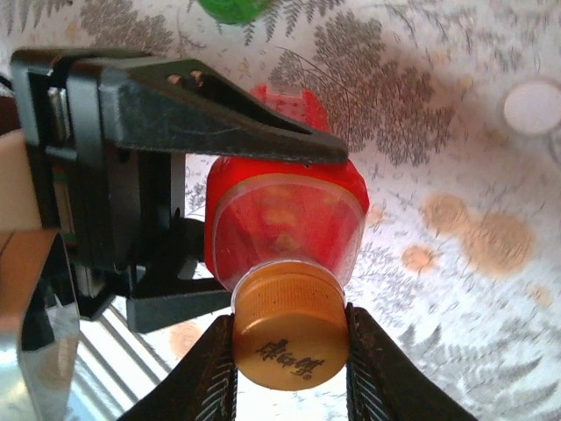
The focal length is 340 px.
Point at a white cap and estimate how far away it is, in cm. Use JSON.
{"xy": [532, 105], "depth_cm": 24.1}
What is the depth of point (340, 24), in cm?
28.0
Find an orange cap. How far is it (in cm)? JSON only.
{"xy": [285, 338], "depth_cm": 8.0}
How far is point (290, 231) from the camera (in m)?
0.106
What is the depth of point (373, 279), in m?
0.266
